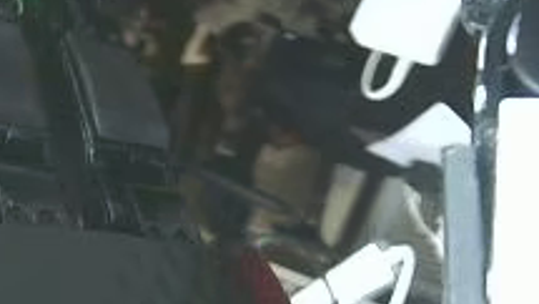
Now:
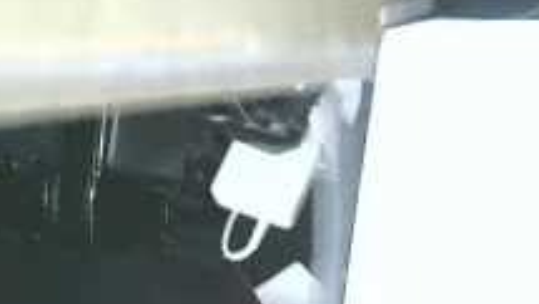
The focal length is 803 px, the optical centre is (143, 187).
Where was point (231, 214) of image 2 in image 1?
[373, 53]
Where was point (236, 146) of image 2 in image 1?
out of view
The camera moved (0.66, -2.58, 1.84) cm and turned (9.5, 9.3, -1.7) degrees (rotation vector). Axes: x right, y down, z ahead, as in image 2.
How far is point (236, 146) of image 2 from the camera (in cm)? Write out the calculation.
Match in image 1: out of view, so can't triangulate
Depth ~ 69.3 cm
